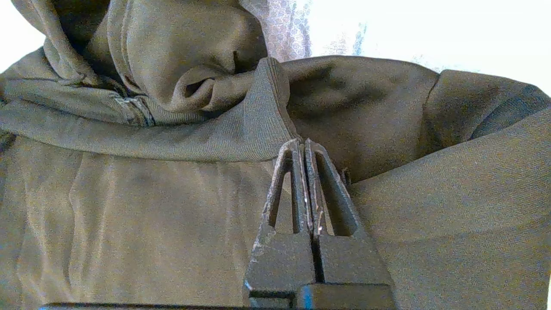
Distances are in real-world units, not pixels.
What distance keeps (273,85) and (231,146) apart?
53 mm

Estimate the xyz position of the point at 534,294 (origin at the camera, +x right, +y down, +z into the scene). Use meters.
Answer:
(0.127, 0.068, 0.136)

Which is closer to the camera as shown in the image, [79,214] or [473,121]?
[473,121]

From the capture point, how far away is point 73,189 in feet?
0.952

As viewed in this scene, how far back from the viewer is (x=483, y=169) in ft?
0.459

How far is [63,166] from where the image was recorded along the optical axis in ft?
0.981

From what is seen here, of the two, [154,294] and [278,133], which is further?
[154,294]

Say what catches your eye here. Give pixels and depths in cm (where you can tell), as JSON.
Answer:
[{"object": "zipper", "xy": [135, 107], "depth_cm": 26.3}, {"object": "ribbed band", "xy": [241, 137]}]

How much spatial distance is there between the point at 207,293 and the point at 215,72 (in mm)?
168

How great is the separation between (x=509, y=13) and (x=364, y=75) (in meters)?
0.102

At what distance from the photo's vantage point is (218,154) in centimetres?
20.4

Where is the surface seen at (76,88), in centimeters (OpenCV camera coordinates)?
(-19.7, -6.6, 26.9)

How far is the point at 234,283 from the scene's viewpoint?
20.3 centimetres

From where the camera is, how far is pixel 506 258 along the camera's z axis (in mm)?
140

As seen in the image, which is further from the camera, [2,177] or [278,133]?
[2,177]

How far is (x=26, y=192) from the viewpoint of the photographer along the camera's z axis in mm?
314

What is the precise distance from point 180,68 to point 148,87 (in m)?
0.029

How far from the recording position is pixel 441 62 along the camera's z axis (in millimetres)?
200
